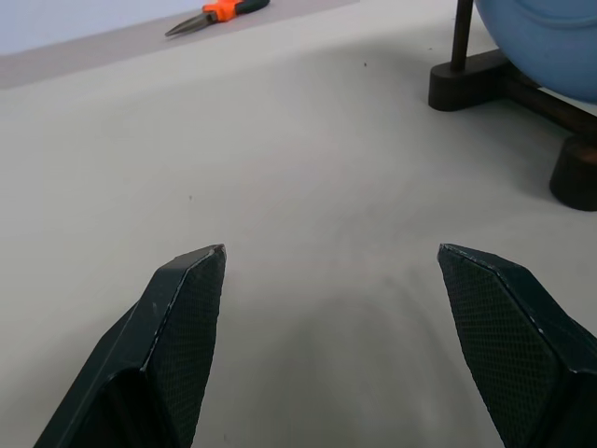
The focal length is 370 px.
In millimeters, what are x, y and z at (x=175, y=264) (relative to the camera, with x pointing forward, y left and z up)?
(81, 27, -9)

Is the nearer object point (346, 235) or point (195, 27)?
point (346, 235)

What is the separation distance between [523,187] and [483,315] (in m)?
0.10

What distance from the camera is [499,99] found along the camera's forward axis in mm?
207

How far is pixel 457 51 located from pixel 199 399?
206 mm

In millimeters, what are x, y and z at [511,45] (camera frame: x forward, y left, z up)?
(150, -88, 74)

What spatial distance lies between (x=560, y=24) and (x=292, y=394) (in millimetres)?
150

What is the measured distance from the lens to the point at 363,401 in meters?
0.10

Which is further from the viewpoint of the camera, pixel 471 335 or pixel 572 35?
pixel 572 35

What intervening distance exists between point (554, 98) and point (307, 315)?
0.510ft

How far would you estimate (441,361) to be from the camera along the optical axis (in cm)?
10.1

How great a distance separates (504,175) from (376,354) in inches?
4.00

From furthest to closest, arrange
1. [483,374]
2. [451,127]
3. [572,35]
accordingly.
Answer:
[451,127] → [572,35] → [483,374]

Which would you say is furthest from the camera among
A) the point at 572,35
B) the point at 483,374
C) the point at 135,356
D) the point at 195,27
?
the point at 195,27

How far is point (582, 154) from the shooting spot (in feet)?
0.42

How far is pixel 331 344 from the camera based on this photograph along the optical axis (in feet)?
0.36

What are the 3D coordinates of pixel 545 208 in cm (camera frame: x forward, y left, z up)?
(14.1, -9.5, 0.6)

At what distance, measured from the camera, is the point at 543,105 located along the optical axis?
6.80 inches

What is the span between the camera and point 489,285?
7.6 centimetres

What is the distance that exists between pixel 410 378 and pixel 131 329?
0.240ft

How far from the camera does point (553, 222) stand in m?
0.14

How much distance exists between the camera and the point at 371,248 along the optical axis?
136mm

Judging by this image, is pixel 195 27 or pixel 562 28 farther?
pixel 195 27
